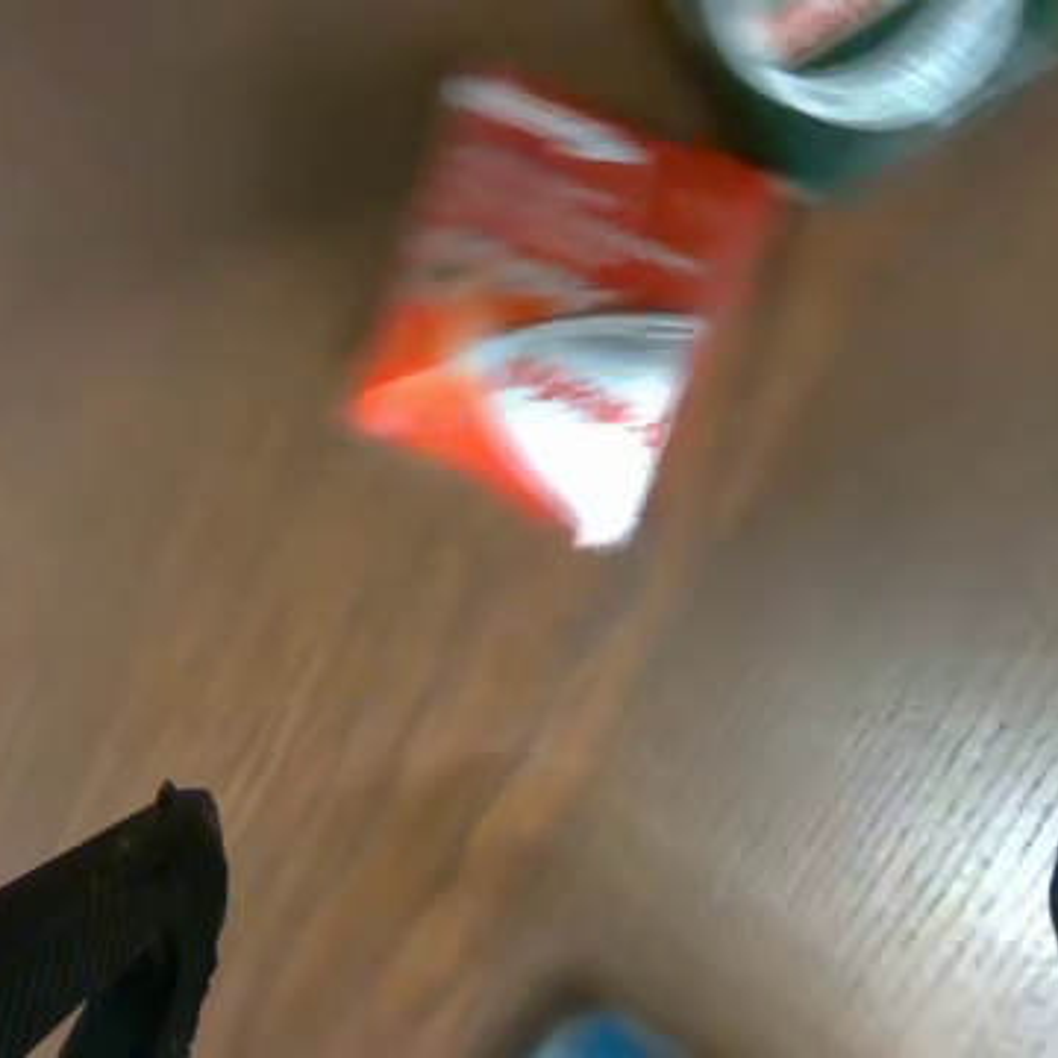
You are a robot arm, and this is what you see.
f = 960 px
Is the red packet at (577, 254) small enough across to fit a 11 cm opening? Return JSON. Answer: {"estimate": true}
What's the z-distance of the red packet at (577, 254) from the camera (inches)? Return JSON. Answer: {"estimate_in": 7.8}
